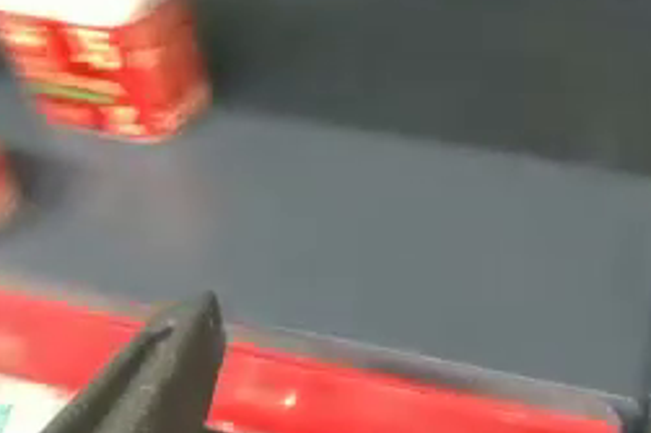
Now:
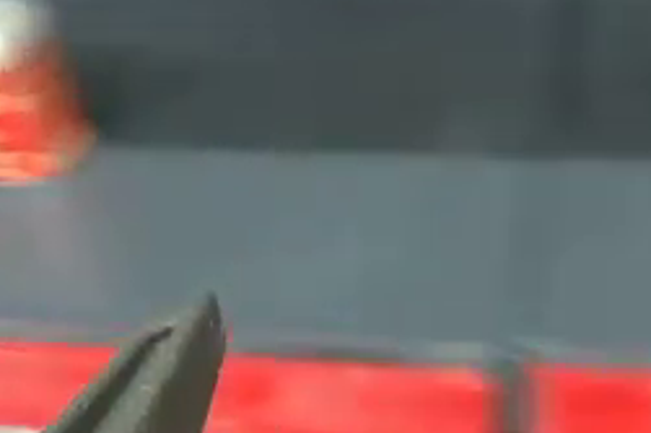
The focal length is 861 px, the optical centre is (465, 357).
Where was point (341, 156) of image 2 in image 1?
[466, 150]
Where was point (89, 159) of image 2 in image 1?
[208, 118]
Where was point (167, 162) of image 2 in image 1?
[286, 133]
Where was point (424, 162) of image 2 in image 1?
[553, 167]
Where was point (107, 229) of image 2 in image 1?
[221, 203]
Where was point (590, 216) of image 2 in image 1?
out of view
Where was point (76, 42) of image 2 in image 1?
out of view
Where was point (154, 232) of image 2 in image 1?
[268, 212]
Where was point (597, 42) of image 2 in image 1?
out of view
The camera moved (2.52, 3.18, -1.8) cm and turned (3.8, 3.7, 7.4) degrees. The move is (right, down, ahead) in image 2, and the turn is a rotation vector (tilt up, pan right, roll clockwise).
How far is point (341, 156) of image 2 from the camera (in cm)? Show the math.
Match in image 1: (466, 150)
Lens distortion: small
Without the rotation = (466, 150) rotated by (-3.8, -3.7, -7.4) degrees = (388, 214)
Shift in y = 214 - 156 = 58 px
Pixels from centre = 214 - 357 = -143 px
Depth = (focal length * move down - pixels from centre * move ahead) / shift = (861 * 3.18 - (-143) * (-1.8)) / 58 = (2737.98 - 257.4) / 58 = 2480.58 / 58 = 42.8 cm
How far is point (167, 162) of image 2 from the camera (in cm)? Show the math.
Match in image 1: (286, 133)
Lens distortion: small
Without the rotation = (286, 133) rotated by (-3.8, -3.7, -7.4) degrees = (206, 218)
Shift in y = 218 - 162 = 56 px
Pixels from centre = 218 - 357 = -139 px
Depth = (focal length * move down - pixels from centre * move ahead) / shift = (861 * 3.18 - (-139) * (-1.8)) / 56 = (2737.98 - 250.2) / 56 = 2487.78 / 56 = 44.4 cm
